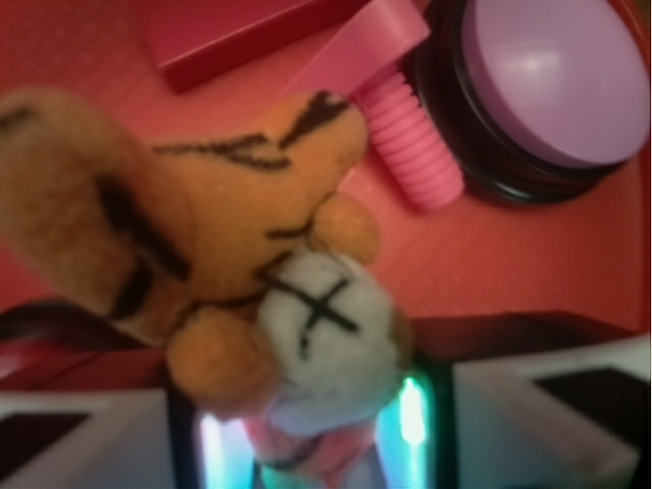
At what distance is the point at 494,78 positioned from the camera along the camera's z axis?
8.9 cm

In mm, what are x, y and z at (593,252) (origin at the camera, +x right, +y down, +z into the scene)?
(114, 1, 127)

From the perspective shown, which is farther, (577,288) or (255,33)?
(577,288)

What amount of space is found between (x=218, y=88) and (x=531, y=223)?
125mm

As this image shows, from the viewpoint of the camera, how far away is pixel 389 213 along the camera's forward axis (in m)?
0.12

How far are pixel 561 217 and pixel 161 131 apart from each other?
15.2 cm

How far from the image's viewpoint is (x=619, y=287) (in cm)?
12.8

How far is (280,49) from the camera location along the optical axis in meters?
0.12

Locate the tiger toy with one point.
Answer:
(224, 265)

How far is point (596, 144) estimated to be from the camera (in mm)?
91

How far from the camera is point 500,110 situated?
0.09 metres

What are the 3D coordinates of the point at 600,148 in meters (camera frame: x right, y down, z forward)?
(0.086, -0.030, 0.092)

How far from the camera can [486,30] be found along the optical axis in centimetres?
8.8

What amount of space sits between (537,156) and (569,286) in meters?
0.06

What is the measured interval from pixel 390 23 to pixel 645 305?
0.519 ft

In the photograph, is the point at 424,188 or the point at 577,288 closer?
the point at 424,188

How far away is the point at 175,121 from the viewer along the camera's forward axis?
11.3 centimetres
